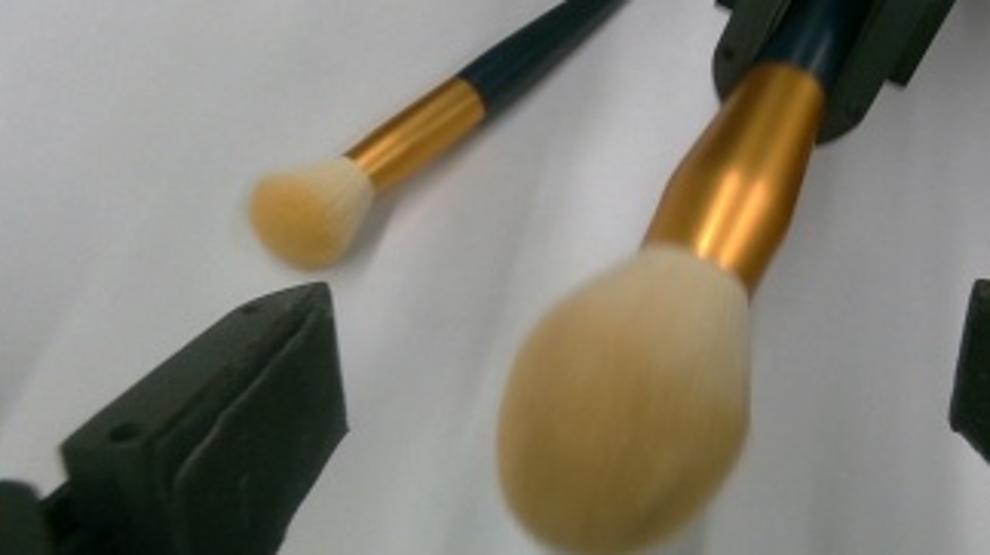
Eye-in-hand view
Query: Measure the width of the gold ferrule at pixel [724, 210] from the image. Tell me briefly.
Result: My estimate is 0.020m.
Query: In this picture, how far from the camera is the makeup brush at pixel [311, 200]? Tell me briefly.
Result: Roughly 0.184m from the viewpoint.
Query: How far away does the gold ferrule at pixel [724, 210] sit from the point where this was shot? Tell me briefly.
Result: About 0.118m from the camera.
